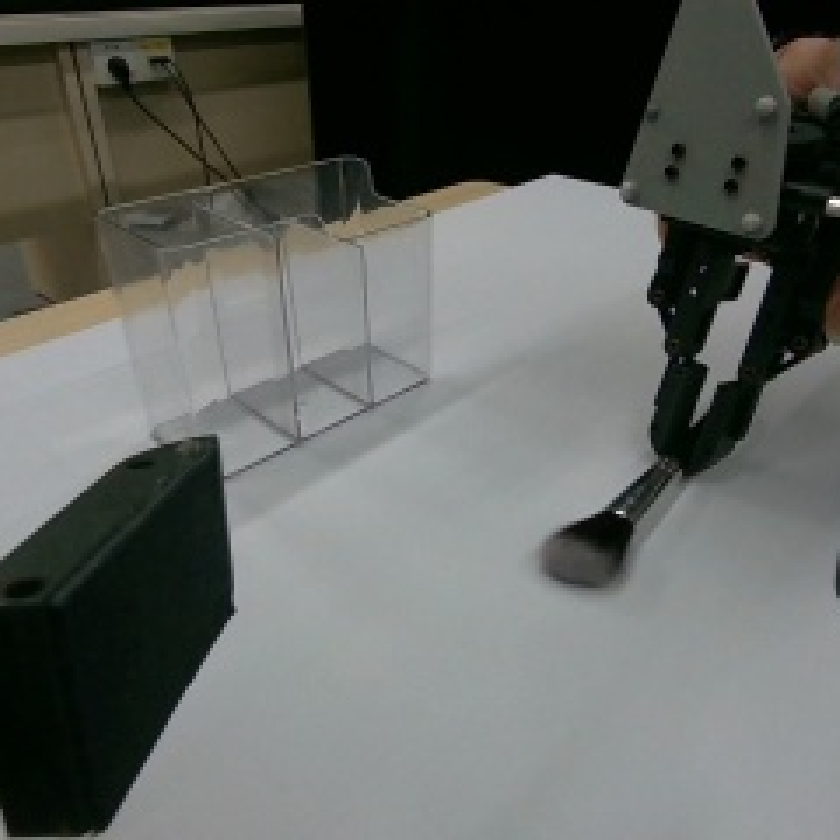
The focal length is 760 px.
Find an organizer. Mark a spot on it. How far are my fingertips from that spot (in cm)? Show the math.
Where the fingertips would meet: at (540, 469), depth ≈ 11.4 cm
Organizer: at (267, 267), depth ≈ 28.6 cm
Ahead = object depth − fingertip depth = 28.6 − 11.4 = 17.2 cm
Right of the fingertips ≈ -8.8 cm
Down from the fingertips ≈ -6.5 cm
Straight-line distance = √(ahead² + right² + down²) = √(17.2² + (-8.8)² + (-6.5)²) = 20.4 cm
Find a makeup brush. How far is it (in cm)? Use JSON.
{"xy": [586, 551], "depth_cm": 26.9}
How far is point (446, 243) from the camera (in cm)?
57.5
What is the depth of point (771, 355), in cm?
29.6
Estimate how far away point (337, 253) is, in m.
0.307
